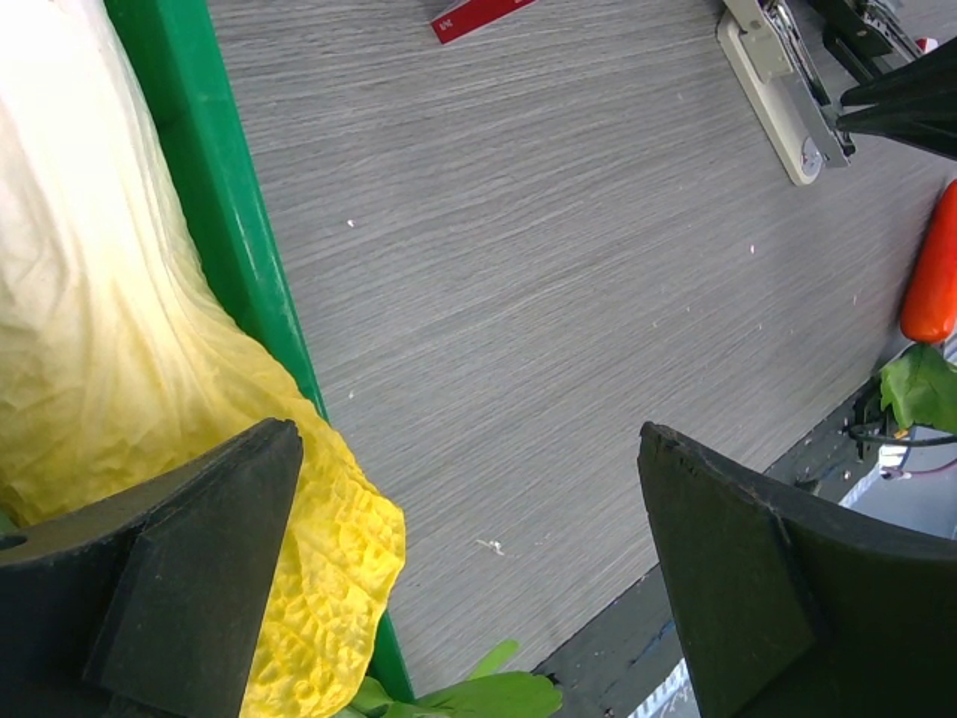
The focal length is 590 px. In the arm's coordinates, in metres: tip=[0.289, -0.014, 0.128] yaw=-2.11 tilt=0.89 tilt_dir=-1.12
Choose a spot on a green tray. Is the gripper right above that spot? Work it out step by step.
Green tray: at (168, 36)
Going straight down, the gripper lands at: (310, 365)
Offset right in the picture ≈ -0.055 m
Offset up in the picture ≈ 0.099 m
Picture right, in the arm's axes = (cos(yaw), sin(yaw)) = (cos(-2.11), sin(-2.11)) = (-0.513, -0.858)
Picture up, in the arm's axes = (-sin(yaw), cos(yaw)) = (0.858, -0.513)
Move = offset right × picture right + offset up × picture up = -0.055 × (-0.513, -0.858) + 0.099 × (0.858, -0.513) = (0.113, -0.004) m
New position = tip + move = (0.289, -0.014) + (0.113, -0.004) = (0.402, -0.018) m
Distance to move = √(0.113² + (-0.004)²) = 0.113 m
Lined up (within 0.02 m)? 0.113 ≥ 0.02, so no
